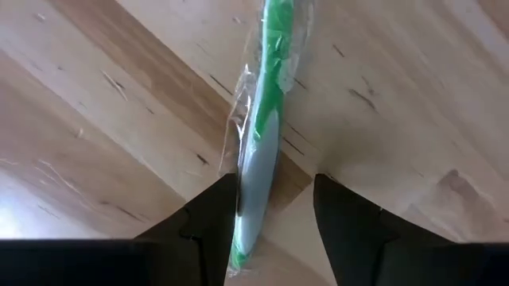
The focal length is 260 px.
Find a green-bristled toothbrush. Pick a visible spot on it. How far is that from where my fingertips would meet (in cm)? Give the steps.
Where the fingertips would meet: pixel (280, 190), depth ≈ 11.0 cm
Green-bristled toothbrush: pixel (266, 114), depth ≈ 9.6 cm
Ahead = object depth - fingertip depth = 9.6 - 11.0 = -1.4 cm
Right of the fingertips ≈ -0.6 cm
Down from the fingertips ≈ -3.0 cm
Straight-line distance = sqrt(ahead^2 + right^2 + down^2) = sqrt((-1.4)^2 + (-0.6)^2 + (-3.0)^2) = 3.4 cm
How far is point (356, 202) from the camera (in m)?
0.08
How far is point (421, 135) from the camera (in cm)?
10.6
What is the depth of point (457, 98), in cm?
10.3
